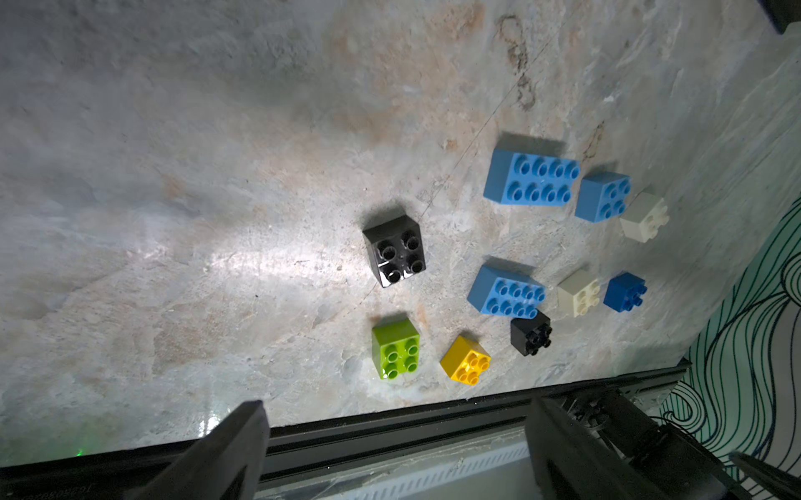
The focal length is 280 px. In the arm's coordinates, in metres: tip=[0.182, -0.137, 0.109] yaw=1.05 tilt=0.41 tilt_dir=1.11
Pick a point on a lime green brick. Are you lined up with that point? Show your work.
Lime green brick: at (396, 337)
Where the gripper would land: (332, 270)
Offset right in the picture ≈ 0.038 m
Offset up in the picture ≈ -0.052 m
Picture right, in the arm's axes = (cos(yaw), sin(yaw)) = (cos(1.05), sin(1.05)) = (0.498, 0.867)
Picture up, in the arm's axes = (-sin(yaw), cos(yaw)) = (-0.867, 0.498)
Move = offset right × picture right + offset up × picture up = 0.038 × (0.498, 0.867) + (-0.052) × (-0.867, 0.498) = (0.064, 0.007) m
Target = tip + move = (0.182, -0.137) + (0.064, 0.007) = (0.246, -0.130) m
Distance to move = √(0.064² + 0.007²) = 0.064 m
Lined up (within 0.02 m)? 0.064 ≥ 0.02, so no
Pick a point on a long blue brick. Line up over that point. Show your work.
Long blue brick: at (505, 294)
Where the gripper would land: (332, 270)
Offset right in the picture ≈ 0.127 m
Offset up in the picture ≈ -0.035 m
Picture right, in the arm's axes = (cos(yaw), sin(yaw)) = (cos(1.05), sin(1.05)) = (0.498, 0.867)
Picture up, in the arm's axes = (-sin(yaw), cos(yaw)) = (-0.867, 0.498)
Move = offset right × picture right + offset up × picture up = 0.127 × (0.498, 0.867) + (-0.035) × (-0.867, 0.498) = (0.094, 0.093) m
Target = tip + move = (0.182, -0.137) + (0.094, 0.093) = (0.276, -0.044) m
Distance to move = √(0.094² + 0.093²) = 0.132 m
Lined up to begin with (within 0.02 m)? 0.132 ≥ 0.02, so no
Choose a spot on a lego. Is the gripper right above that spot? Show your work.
Lego: at (527, 179)
Where the gripper would land: (332, 270)
Offset right in the picture ≈ 0.132 m
Offset up in the picture ≈ 0.047 m
Picture right, in the arm's axes = (cos(yaw), sin(yaw)) = (cos(1.05), sin(1.05)) = (0.498, 0.867)
Picture up, in the arm's axes = (-sin(yaw), cos(yaw)) = (-0.867, 0.498)
Move = offset right × picture right + offset up × picture up = 0.132 × (0.498, 0.867) + 0.047 × (-0.867, 0.498) = (0.025, 0.138) m
Target = tip + move = (0.182, -0.137) + (0.025, 0.138) = (0.207, 0.001) m
Distance to move = √(0.025² + 0.138²) = 0.140 m
Lined up (within 0.02 m)? 0.140 ≥ 0.02, so no
